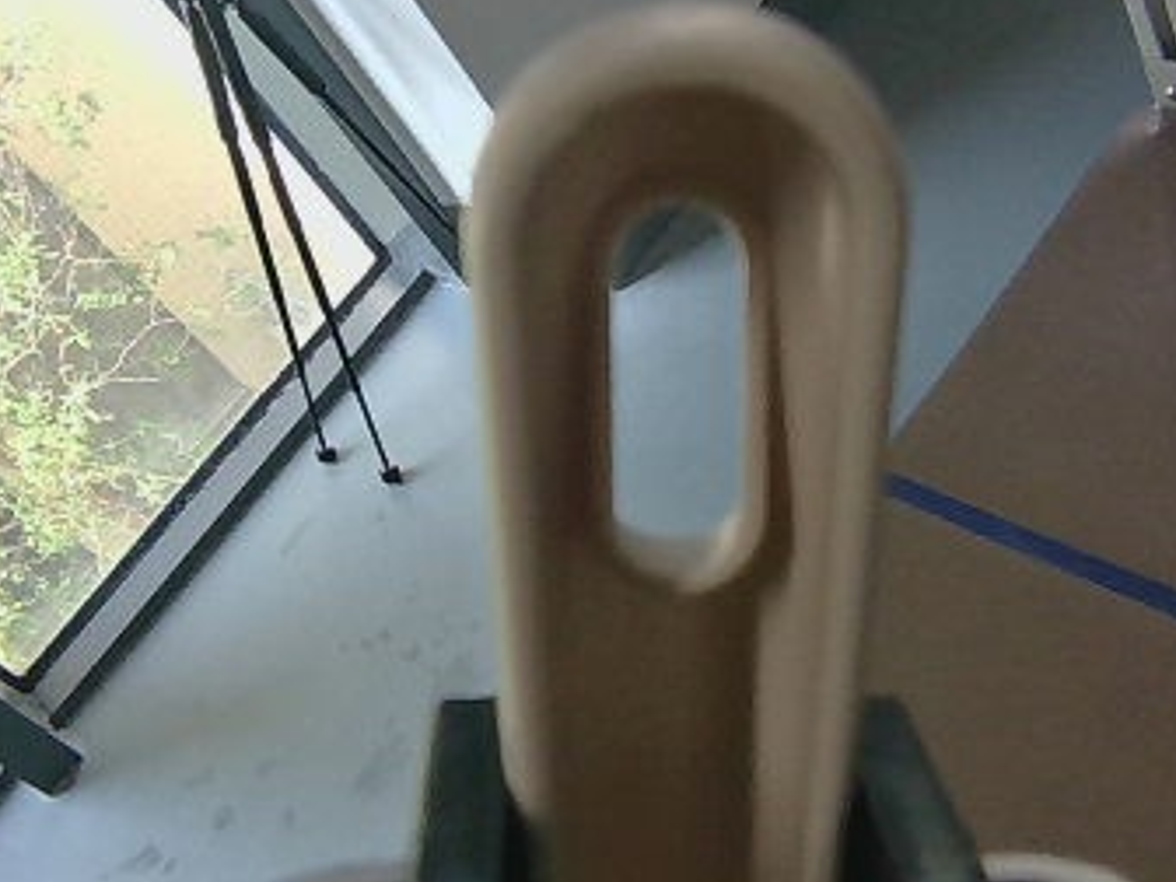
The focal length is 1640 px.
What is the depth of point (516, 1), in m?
1.783
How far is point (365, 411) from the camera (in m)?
2.067
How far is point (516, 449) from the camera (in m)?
0.122
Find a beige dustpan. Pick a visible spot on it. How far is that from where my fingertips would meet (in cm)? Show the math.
Where the fingertips would meet: at (673, 773), depth: about 15.9 cm
Beige dustpan: at (680, 680), depth: about 13.4 cm
Ahead = object depth - fingertip depth = 13.4 - 15.9 = -2.5 cm
Right of the fingertips: about -0.1 cm
Down from the fingertips: about -1.4 cm
Straight-line distance = sqrt(ahead^2 + right^2 + down^2) = sqrt((-2.5)^2 + (-0.1)^2 + (-1.4)^2) = 2.9 cm
